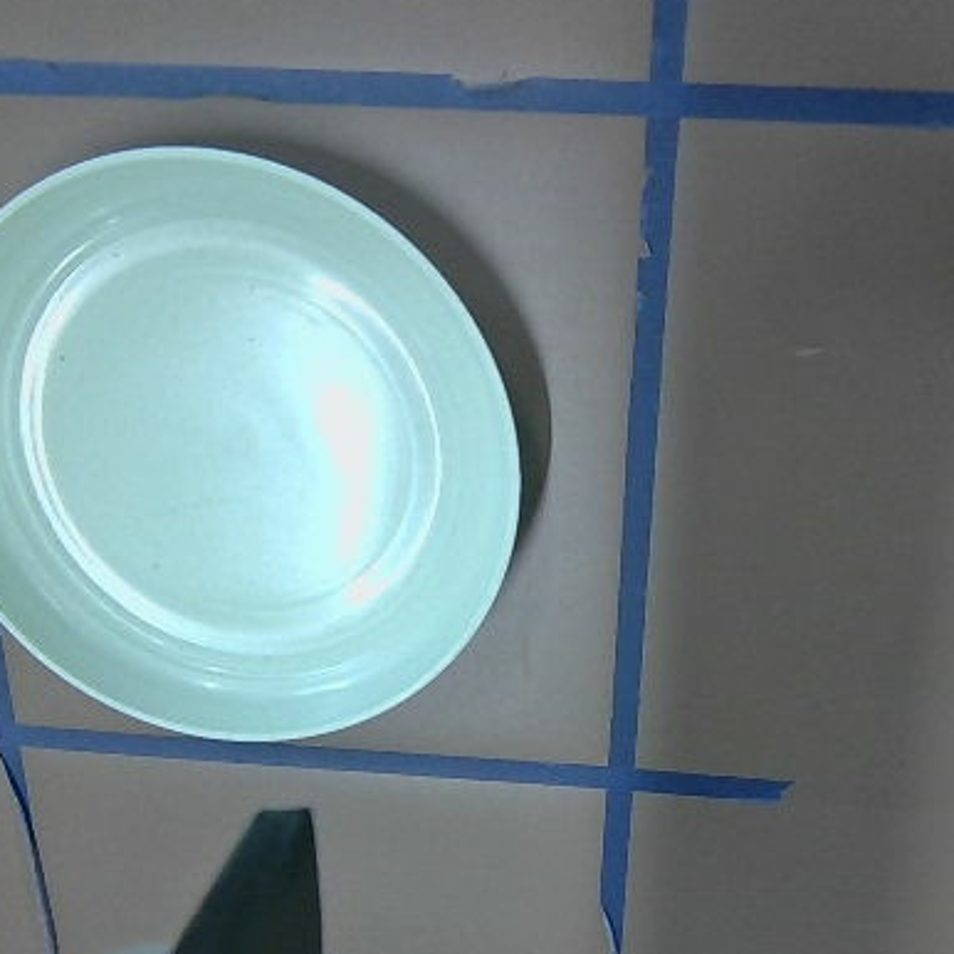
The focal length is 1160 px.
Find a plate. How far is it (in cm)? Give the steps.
Location: (216, 431)
Edge pixels: (217, 151), (217, 735)
Size in the image = 735 − 151 = 584 px
Actual size ≈ 19.8 cm
Depth = focal length × actual size ÷ size in the image = 1160 × 19.8 ÷ 584 = 39.3 cm
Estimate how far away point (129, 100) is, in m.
0.356
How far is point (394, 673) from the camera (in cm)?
40.0
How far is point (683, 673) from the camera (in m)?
0.415
